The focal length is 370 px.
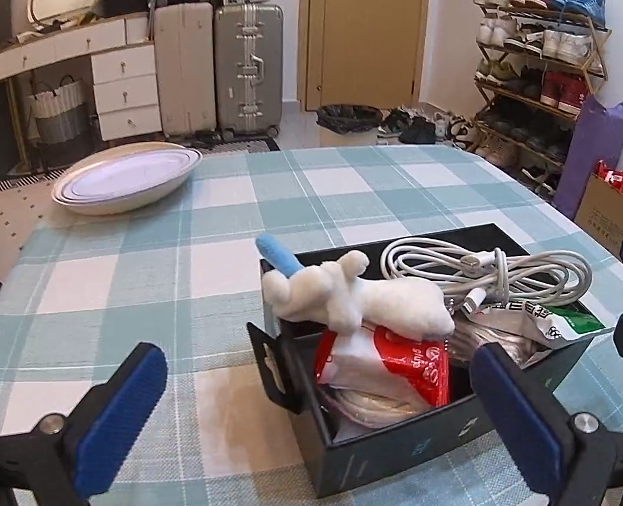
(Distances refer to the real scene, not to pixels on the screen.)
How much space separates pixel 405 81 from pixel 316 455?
2756mm

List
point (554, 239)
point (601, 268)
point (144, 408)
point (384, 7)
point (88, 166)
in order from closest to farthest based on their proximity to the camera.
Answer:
1. point (144, 408)
2. point (601, 268)
3. point (554, 239)
4. point (88, 166)
5. point (384, 7)

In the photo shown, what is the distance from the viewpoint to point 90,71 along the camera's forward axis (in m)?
1.59

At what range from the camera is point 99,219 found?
1.228 feet

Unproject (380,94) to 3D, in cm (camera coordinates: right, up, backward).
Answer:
(50.5, 116.3, -245.3)

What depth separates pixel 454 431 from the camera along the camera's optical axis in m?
0.15

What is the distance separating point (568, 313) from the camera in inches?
6.16

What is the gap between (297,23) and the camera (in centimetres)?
199.6

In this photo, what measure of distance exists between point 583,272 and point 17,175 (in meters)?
2.40

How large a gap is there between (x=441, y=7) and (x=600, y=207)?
6.160ft

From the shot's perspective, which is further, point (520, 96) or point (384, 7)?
point (384, 7)

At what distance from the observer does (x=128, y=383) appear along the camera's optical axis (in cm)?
8.7

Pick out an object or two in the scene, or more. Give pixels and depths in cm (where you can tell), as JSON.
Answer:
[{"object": "white oval plate", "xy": [124, 184]}, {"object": "table", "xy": [109, 261], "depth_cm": 31.4}, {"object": "green packet", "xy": [573, 323], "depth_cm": 14.8}, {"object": "red-and-white packet", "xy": [393, 367], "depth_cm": 15.5}, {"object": "black box", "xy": [417, 444], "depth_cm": 14.6}, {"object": "coiled white cable", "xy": [494, 267]}]

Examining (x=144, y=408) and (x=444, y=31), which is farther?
(x=444, y=31)

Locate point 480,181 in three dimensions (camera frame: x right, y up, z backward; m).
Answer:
(0.252, 0.105, -0.495)

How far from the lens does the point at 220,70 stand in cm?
163.5

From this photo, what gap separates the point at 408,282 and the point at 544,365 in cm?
8.6

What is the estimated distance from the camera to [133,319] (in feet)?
0.85
